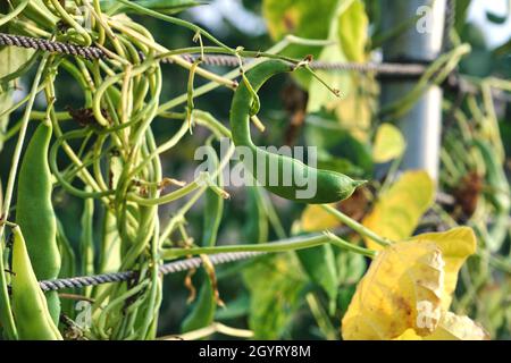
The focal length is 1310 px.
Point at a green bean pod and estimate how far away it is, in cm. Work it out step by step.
Location: (39, 212)
Edges: (36, 128), (55, 321)
Size in pixels = √((55 − 36)² + (321 − 128)²) = 194 px
Real size ≈ 10.4 cm
Distance = focal length × real size ÷ size in pixels = 1310 × 10.4 ÷ 194 = 70.2 cm
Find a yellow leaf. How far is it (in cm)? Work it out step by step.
Location: (398, 294)
Edges: (352, 339), (440, 251)
Size in pixels = √((440 − 352)² + (339 − 251)²) = 124 px
Real size ≈ 7.4 cm
Distance = focal length × real size ÷ size in pixels = 1310 × 7.4 ÷ 124 = 78.2 cm
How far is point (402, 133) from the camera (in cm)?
110.7
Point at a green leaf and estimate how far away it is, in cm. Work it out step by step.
Location: (274, 294)
Edges: (265, 338), (282, 254)
Size in pixels = √((282 − 265)² + (338 − 254)²) = 86 px
Real size ≈ 6.7 cm
Distance = focal length × real size ÷ size in pixels = 1310 × 6.7 ÷ 86 = 102.1 cm
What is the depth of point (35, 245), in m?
0.703
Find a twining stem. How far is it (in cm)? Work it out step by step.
Location: (269, 246)
Edges: (160, 253), (371, 251)
Size in pixels = √((371 − 160)² + (253 − 251)²) = 211 px
Real size ≈ 12.3 cm
Distance = focal length × real size ÷ size in pixels = 1310 × 12.3 ÷ 211 = 76.4 cm
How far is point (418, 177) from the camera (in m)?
1.021
